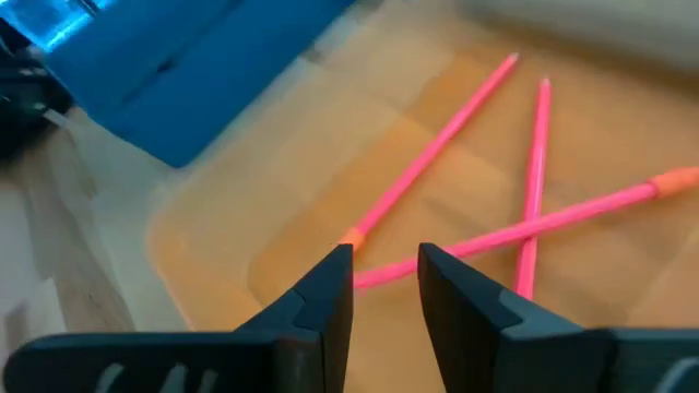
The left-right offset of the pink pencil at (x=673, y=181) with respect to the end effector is 13.8 cm right.
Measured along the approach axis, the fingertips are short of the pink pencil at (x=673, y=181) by 6.1 cm.
